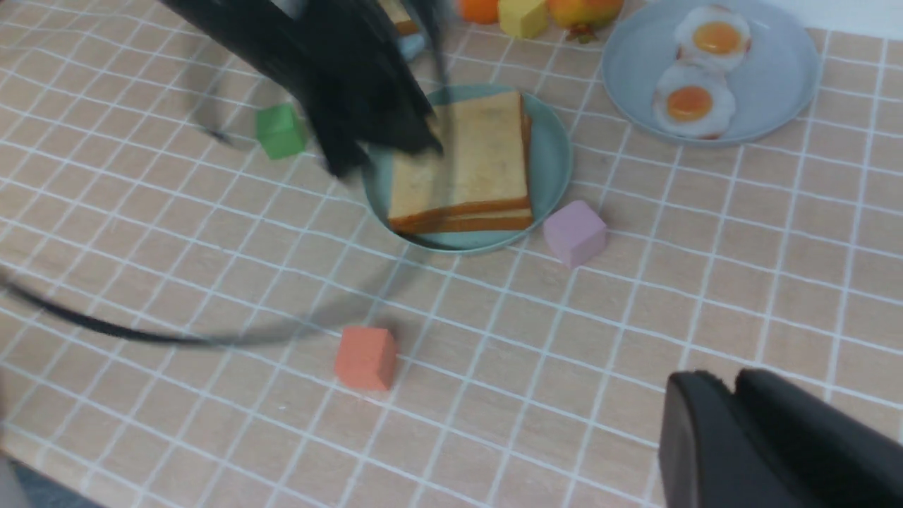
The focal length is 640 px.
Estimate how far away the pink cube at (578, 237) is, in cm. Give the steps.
Real size ~ 4.7 cm
Opposite edges: (558, 209), (592, 257)
Apparent size = sqrt((592 - 558)**2 + (257 - 209)**2) = 59 px
Depth = focal length * real size / apparent size = 640 * 4.7 / 59 = 51.0 cm
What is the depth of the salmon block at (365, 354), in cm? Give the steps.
Real size ~ 4.6 cm
Opposite edges: (362, 389), (368, 328)
Apparent size = sqrt((368 - 362)**2 + (389 - 328)**2) = 61 px
Depth = focal length * real size / apparent size = 640 * 4.6 / 61 = 48.3 cm
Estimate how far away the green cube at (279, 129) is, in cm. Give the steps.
Real size ~ 4.7 cm
Opposite edges: (272, 107), (288, 156)
Apparent size = sqrt((288 - 272)**2 + (156 - 107)**2) = 52 px
Depth = focal length * real size / apparent size = 640 * 4.7 / 52 = 57.8 cm
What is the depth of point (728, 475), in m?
0.086
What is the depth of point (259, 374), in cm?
50.9
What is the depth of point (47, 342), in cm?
55.2
